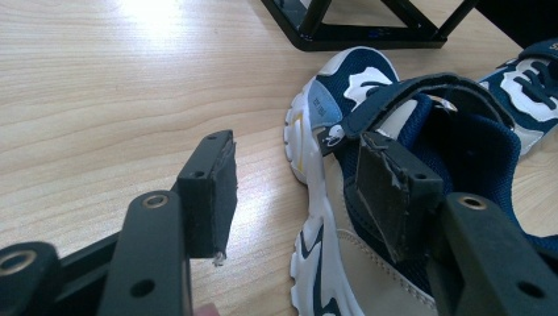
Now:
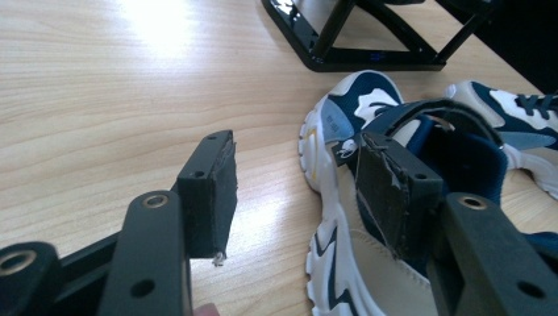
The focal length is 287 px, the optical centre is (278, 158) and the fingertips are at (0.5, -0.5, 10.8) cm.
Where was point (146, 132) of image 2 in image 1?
[109, 122]
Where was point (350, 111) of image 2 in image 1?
[339, 92]
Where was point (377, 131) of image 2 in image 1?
[368, 116]
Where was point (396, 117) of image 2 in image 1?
[390, 98]
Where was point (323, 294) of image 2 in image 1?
[307, 302]
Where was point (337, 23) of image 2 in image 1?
out of view
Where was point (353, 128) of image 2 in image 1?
[341, 112]
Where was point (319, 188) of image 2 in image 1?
[305, 180]
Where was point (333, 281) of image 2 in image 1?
[319, 287]
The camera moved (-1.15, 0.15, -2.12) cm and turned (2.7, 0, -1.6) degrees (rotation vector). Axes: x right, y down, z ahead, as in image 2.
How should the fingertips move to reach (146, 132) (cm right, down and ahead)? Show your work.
Same point in image 1: (109, 122)
Lens distortion: small
With the camera's turn undone = (109, 122) rotated by (-2.7, 0, 1.6) degrees = (111, 131)
Shift in x = 111 − 146 = -35 px
Pixels from centre = 111 − 278 = -167 px
Depth = (focal length × move right − pixels from centre × move ahead) / shift = (287 × (-1.15) − (-167) × (-2.12)) / (-35) = (-330.05 − 354.04) / (-35) = -684.09 / (-35) = 19.5 cm
Right of the camera = (x − centre x) × depth / focal length = (146 − 278) × 19.5 / 287 = -9.0 cm
Down from the camera = (y − centre y) × depth / focal length = (132 − 158) × 19.5 / 287 = -1.8 cm
From the fingertips = (right, down, depth) − fingertips = (-9.0, -1.8, 19.5) − (0.5, -0.5, 10.8) = (-9.5, -1.3, 8.7) cm
Between the fingers? no
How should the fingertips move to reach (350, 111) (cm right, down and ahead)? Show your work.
Same point in image 1: (339, 92)
Lens distortion: small
With the camera's turn undone = (339, 92) rotated by (-2.7, 0, 1.6) degrees = (340, 108)
Shift in x = 340 − 350 = -10 px
Pixels from centre = 340 − 278 = 62 px
Depth = (focal length × move right − pixels from centre × move ahead) / shift = (287 × (-1.15) − 62 × (-2.12)) / (-10) = (-330.05 − (-131.44)) / (-10) = -198.61 / (-10) = 19.9 cm
Right of the camera = (x − centre x) × depth / focal length = (350 − 278) × 19.9 / 287 = 5.0 cm
Down from the camera = (y − centre y) × depth / focal length = (111 − 158) × 19.9 / 287 = -3.3 cm
From the fingertips = (right, down, depth) − fingertips = (5.0, -3.3, 19.9) − (0.5, -0.5, 10.8) = (4.5, -2.8, 9.1) cm
Between the fingers? no
